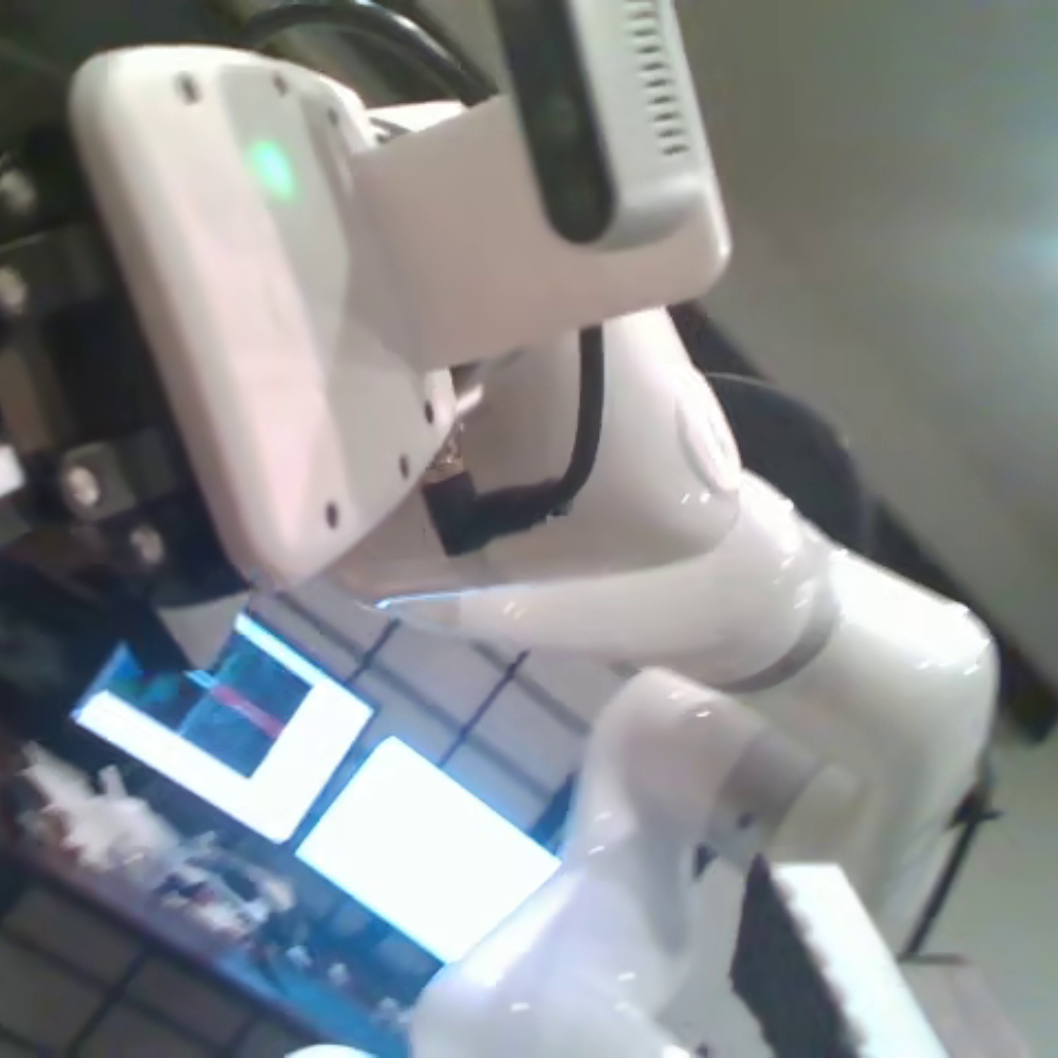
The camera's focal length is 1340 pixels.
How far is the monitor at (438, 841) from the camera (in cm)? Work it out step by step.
Physical size ~ 28.0 cm
Opposite edges: (382, 917), (473, 796)
Size in the image = sqrt((473 - 382)**2 + (917 - 796)**2) = 151 px
Distance = focal length * physical size / size in the image = 1340 * 28.0 / 151 = 248.5 cm
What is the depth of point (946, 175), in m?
2.48
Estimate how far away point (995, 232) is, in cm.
254.0
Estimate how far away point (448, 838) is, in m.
2.48
